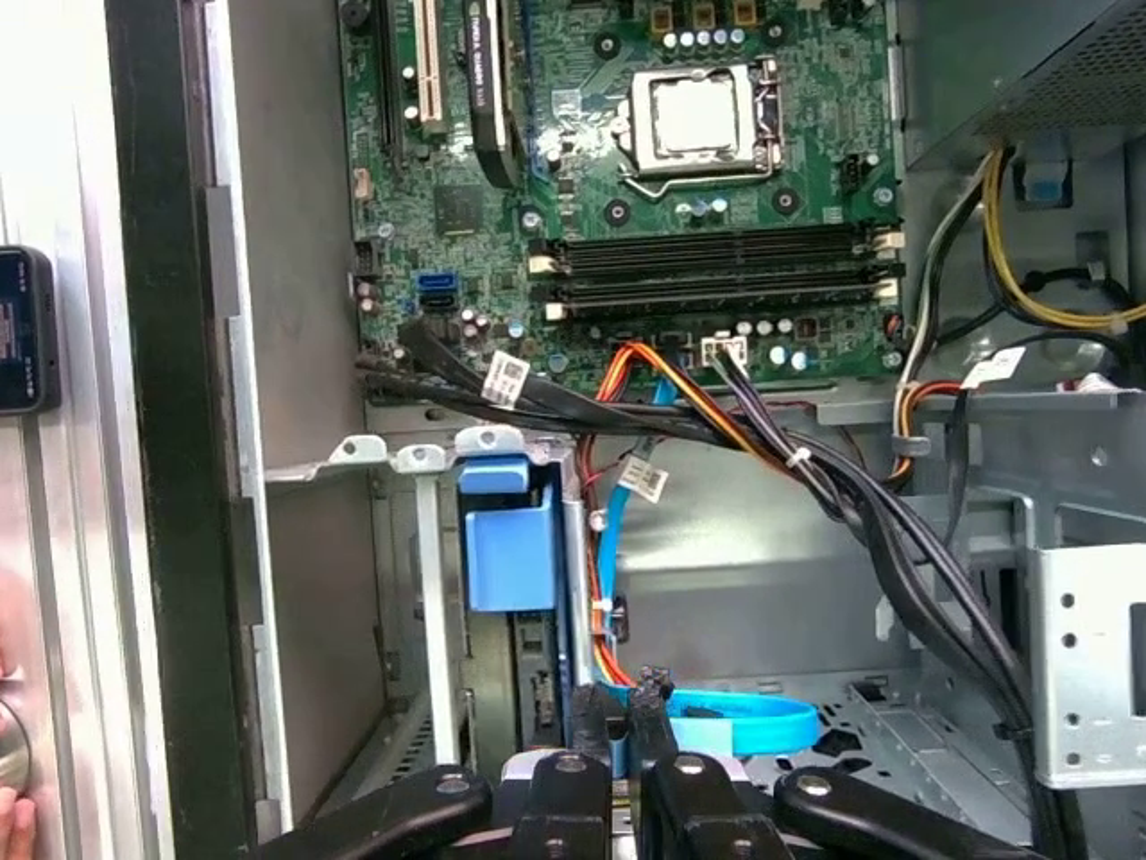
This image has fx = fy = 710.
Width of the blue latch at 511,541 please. 2.4 centimetres.
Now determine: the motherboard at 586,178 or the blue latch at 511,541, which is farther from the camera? The motherboard.
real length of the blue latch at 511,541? 4.0 centimetres.
